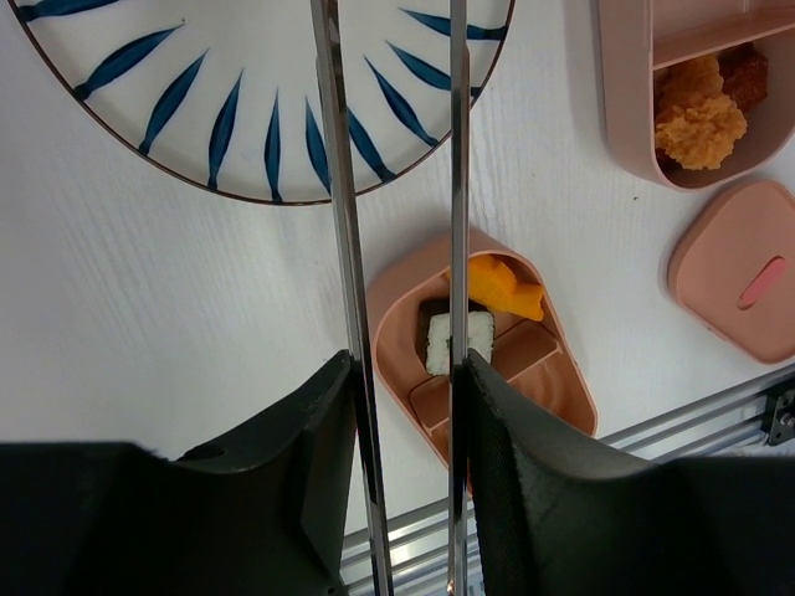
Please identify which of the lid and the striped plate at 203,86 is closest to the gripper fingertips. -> It's the striped plate.
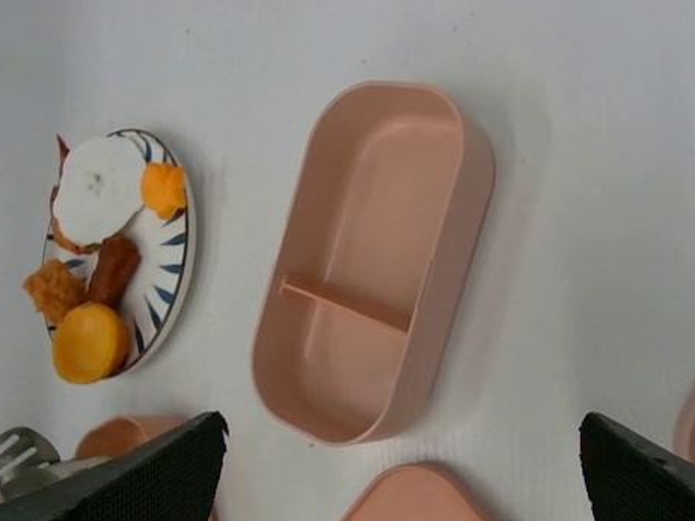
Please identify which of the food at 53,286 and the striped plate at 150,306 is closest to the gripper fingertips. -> It's the striped plate.
